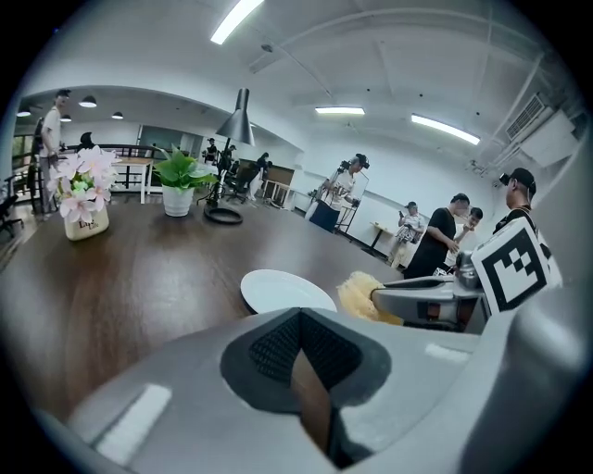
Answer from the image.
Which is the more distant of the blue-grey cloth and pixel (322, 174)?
no blue-grey cloth in this image
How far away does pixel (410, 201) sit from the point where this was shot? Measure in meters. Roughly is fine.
2.6
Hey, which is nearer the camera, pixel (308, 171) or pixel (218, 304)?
pixel (218, 304)
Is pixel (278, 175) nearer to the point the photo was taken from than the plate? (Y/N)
N
